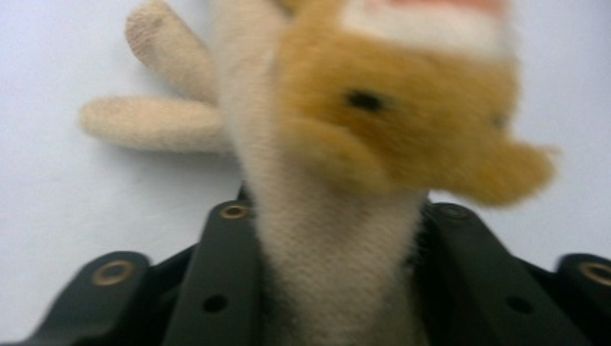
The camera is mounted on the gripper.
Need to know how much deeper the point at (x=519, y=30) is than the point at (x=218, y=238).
6.3 centimeters
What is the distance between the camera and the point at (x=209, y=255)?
6.5 centimeters
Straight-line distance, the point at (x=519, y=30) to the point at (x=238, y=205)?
14.0 centimeters
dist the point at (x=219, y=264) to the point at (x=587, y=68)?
16.4 centimeters
